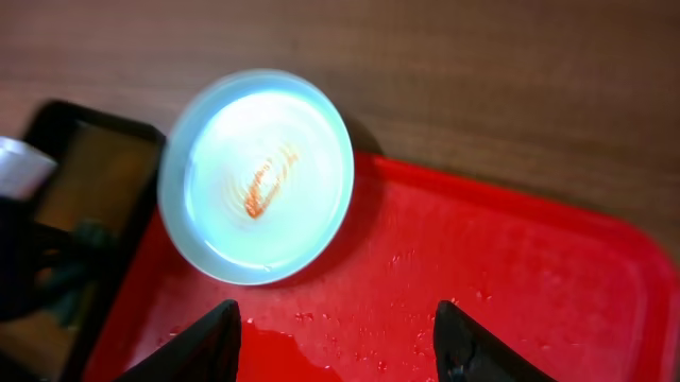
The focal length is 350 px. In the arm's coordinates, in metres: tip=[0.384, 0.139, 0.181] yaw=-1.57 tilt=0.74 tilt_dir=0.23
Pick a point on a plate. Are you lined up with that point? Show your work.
Plate: at (255, 174)
Where the gripper would land if lowered straight down: (386, 300)
Gap right in the image ≈ -0.115 m
Gap up in the image ≈ 0.109 m
Image right, in the arm's axes = (cos(yaw), sin(yaw)) = (cos(-1.57), sin(-1.57)) = (0.001, -1.000)
Image up, in the arm's axes = (-sin(yaw), cos(yaw)) = (1.000, 0.001)
Move = gap right × image right + gap up × image up = -0.115 × (0.001, -1.000) + 0.109 × (1.000, 0.001) = (0.109, 0.115) m
Target = tip + move = (0.384, 0.139) + (0.109, 0.115) = (0.493, 0.254) m
Length of the move = √(0.109² + 0.115²) = 0.158 m
Lined up (within 0.02 m)? 0.158 ≥ 0.02, so no
